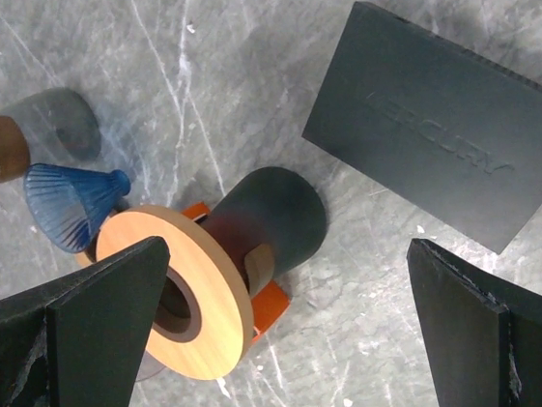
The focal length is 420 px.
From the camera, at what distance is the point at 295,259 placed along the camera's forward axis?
0.335 metres

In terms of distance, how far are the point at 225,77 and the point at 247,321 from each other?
0.209 meters

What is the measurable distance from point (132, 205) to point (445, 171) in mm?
356

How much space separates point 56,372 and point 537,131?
24.8 cm

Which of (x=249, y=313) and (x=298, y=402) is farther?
(x=298, y=402)

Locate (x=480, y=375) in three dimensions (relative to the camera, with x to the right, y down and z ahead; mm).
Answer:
(45, 37, 86)

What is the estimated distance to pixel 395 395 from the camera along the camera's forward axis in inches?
15.29

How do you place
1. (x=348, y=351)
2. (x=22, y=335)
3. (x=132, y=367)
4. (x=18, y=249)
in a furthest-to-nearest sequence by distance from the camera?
(x=18, y=249) > (x=348, y=351) > (x=132, y=367) > (x=22, y=335)

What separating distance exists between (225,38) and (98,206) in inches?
8.36

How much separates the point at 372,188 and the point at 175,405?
0.476 meters

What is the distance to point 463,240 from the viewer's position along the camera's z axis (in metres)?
0.297

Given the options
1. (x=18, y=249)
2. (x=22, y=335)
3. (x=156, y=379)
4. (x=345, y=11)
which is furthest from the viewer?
(x=18, y=249)

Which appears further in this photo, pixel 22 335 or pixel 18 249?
pixel 18 249

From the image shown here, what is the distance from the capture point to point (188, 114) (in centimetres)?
39.4

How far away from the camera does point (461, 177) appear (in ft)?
0.843

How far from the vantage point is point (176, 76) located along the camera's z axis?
1.266 ft

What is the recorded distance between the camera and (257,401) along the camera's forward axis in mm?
509

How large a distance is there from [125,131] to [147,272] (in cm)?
35.0

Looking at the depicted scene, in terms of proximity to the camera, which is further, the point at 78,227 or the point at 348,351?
the point at 78,227

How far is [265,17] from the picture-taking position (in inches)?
12.44

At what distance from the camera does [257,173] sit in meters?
0.360

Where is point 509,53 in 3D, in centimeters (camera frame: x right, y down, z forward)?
(14.4, -9.0, 23.9)

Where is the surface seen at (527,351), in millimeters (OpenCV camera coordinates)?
(43, 25, 67)
